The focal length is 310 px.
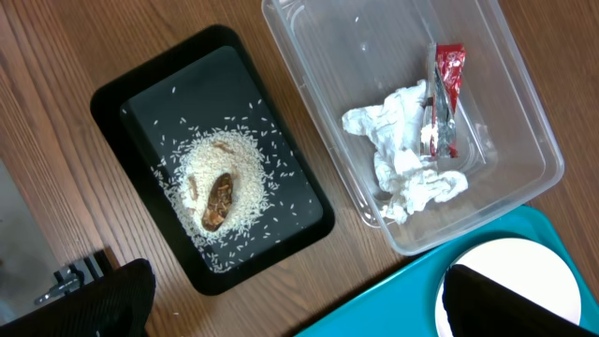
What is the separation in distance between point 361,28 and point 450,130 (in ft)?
0.54

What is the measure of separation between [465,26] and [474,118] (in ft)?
0.36

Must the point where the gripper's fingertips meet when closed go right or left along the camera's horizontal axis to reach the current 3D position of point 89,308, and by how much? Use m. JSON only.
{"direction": "left", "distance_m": 0.046}

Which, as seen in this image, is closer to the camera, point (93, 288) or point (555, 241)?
point (93, 288)

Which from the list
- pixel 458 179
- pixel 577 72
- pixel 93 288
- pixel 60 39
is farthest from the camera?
pixel 577 72

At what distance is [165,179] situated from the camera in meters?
0.38

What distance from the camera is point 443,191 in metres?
0.33

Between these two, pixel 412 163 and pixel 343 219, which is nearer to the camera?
pixel 412 163

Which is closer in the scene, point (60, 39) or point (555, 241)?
point (60, 39)

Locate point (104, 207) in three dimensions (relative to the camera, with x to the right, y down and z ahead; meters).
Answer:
(-0.246, 0.047, 0.377)

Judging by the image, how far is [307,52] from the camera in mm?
374

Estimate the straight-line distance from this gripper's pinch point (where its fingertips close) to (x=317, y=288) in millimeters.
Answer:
327

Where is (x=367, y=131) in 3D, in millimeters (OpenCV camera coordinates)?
(78, -44, 355)

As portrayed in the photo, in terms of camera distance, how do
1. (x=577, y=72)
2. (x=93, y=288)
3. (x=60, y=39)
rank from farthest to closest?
(x=577, y=72), (x=60, y=39), (x=93, y=288)

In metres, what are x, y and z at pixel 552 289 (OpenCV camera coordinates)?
(0.336, 0.160, 0.401)

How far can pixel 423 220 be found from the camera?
0.39 meters

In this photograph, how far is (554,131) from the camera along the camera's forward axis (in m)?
0.40

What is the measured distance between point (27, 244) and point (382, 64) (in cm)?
49.8

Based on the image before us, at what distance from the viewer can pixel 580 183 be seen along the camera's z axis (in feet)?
1.32

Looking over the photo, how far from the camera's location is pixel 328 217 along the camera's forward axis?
38.9 centimetres

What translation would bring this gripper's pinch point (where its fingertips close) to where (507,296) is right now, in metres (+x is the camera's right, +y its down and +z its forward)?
(0.050, -0.004, -0.024)

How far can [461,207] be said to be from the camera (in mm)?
388

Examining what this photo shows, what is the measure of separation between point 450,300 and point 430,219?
1.064ft

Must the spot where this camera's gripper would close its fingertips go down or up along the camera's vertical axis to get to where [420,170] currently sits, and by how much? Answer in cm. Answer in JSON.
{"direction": "up", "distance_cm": 3.2}

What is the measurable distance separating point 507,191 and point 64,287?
1.728ft

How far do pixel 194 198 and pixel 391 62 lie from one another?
29.7cm

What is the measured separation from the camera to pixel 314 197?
1.273ft
